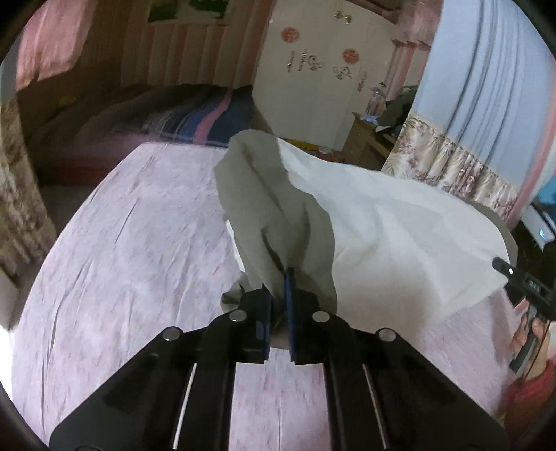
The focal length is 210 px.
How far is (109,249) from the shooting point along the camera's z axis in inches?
8.41

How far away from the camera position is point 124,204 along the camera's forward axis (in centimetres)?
27.7

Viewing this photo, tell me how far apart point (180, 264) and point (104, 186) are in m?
0.242

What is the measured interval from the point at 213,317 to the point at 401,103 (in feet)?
6.127

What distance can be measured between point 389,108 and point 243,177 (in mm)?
1856

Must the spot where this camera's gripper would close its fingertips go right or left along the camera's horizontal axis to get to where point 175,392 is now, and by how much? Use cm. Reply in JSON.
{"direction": "left", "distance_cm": 3.1}

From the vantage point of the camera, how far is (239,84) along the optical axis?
252.0cm

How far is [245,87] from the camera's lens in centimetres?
247.5

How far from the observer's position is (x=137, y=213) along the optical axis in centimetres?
27.2

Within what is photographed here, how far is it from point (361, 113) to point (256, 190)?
2.797m

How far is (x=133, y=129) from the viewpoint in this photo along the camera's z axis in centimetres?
100.9

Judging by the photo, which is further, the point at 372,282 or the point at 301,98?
the point at 301,98

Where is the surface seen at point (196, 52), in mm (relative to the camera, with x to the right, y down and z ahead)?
(-1123, -2320, 2080)

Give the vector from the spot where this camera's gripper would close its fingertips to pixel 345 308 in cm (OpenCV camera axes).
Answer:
(6.7, 5.1, 6.2)

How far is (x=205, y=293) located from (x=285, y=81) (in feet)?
8.284

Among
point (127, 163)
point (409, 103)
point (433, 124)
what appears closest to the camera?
point (127, 163)

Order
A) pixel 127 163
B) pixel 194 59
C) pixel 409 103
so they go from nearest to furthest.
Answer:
pixel 127 163 < pixel 409 103 < pixel 194 59

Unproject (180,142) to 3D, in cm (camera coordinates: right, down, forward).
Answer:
(-57.7, -47.2, 110.5)

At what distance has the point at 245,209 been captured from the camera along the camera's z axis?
0.531 feet

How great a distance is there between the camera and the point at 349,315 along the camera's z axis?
19.0cm

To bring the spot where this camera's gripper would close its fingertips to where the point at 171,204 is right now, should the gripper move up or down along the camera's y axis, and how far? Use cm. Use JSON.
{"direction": "up", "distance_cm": 6.3}

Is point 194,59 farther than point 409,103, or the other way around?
point 194,59

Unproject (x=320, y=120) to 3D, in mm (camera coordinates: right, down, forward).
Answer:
(523, -1273, 2435)

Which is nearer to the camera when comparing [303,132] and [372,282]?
[372,282]

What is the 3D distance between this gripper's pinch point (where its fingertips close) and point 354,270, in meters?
0.122

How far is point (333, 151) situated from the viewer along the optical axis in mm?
2181

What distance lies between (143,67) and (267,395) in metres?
3.624
